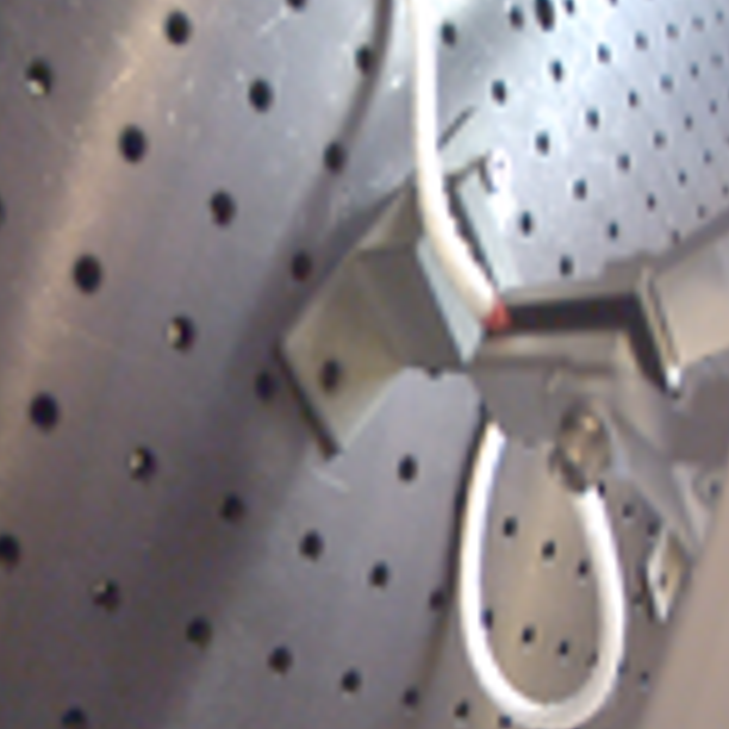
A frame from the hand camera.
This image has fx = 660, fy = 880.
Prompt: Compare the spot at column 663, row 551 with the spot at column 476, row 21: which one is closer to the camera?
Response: the spot at column 476, row 21

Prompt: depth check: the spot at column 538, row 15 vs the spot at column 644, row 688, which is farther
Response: the spot at column 644, row 688

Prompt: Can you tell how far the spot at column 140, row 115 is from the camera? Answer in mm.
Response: roughly 137mm

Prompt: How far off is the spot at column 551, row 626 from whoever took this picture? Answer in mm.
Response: roughly 229mm

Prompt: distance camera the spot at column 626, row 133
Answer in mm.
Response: roughly 251mm

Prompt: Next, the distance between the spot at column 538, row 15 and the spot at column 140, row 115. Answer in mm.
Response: roughly 156mm

